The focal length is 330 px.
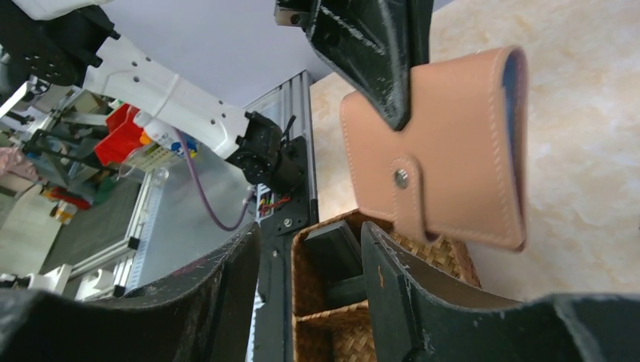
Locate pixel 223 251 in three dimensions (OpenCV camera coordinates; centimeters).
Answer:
(-3.0, 2.2, 10.3)

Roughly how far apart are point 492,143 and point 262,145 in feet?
1.296

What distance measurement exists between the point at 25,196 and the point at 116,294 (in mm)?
4039

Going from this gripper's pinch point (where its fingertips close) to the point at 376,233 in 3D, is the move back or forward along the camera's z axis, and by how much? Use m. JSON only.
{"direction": "back", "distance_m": 0.025}

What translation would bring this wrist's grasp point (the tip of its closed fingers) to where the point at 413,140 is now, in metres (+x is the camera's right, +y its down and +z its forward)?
(0.047, -0.040, -0.001)

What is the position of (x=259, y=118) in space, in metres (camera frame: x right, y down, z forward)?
(-0.091, -0.096, 0.485)

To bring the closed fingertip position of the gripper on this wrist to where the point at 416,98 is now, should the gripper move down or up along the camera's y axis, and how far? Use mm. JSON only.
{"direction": "up", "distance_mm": 58}

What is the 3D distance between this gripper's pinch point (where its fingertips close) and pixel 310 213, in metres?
0.381

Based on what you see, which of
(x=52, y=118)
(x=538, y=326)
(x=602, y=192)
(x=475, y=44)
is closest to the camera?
(x=538, y=326)

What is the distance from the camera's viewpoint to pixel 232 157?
477 millimetres

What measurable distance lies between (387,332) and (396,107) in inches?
3.86

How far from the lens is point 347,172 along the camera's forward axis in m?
0.533

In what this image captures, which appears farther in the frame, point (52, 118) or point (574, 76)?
point (52, 118)

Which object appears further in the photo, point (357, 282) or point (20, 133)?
point (20, 133)

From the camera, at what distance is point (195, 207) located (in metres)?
0.734

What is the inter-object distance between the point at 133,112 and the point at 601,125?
0.891 m

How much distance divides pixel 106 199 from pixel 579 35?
13.276ft

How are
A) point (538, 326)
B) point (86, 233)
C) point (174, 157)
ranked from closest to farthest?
point (538, 326) → point (174, 157) → point (86, 233)

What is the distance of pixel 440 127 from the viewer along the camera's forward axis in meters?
0.133

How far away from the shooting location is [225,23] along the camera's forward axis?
0.662 meters

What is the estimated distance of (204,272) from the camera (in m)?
0.087

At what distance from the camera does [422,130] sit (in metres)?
0.143

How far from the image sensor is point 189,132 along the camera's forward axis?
1.475 feet

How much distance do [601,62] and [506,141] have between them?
409 mm

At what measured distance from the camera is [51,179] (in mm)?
3118

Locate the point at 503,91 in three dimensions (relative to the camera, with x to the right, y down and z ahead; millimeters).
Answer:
(63, -32, 112)

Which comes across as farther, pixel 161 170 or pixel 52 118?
pixel 52 118
